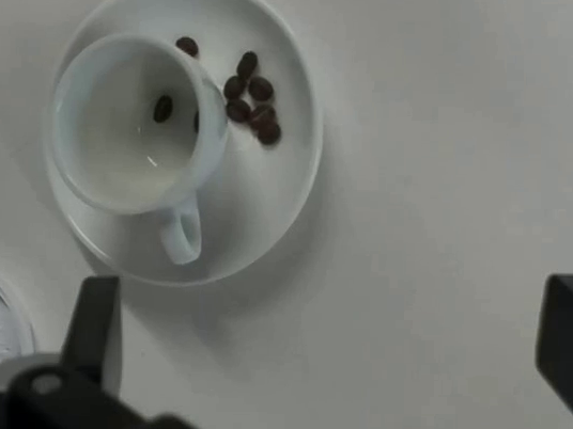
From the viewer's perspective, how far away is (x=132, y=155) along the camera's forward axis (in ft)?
1.04

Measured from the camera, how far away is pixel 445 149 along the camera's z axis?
28.9 cm

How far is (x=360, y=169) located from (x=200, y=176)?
61mm

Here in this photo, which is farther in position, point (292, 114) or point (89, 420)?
point (292, 114)

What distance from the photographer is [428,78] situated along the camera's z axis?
29.0cm

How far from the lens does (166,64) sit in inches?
11.65

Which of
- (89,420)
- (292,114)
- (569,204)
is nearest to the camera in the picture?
(89,420)

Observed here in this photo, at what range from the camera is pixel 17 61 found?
34.8cm

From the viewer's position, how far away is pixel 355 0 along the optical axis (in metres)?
0.30

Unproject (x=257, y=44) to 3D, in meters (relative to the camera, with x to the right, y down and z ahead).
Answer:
(-0.012, -0.066, 0.302)

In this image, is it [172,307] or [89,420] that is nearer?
[89,420]

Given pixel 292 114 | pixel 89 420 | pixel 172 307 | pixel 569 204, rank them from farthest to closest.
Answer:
pixel 172 307 > pixel 292 114 > pixel 569 204 > pixel 89 420

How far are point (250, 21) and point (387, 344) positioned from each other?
0.435ft

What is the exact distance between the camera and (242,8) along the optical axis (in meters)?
0.30

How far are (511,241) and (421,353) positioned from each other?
0.169 feet

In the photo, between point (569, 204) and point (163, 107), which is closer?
point (569, 204)

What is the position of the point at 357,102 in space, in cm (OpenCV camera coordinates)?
(2.6, -4.2, 29.8)

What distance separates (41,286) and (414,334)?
0.17m

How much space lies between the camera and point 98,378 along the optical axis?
12.1cm

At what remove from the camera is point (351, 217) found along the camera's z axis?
11.84 inches

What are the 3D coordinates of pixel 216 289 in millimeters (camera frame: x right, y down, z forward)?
(-29, 31, 320)

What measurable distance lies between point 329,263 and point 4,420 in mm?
204

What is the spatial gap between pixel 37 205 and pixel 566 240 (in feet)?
0.71
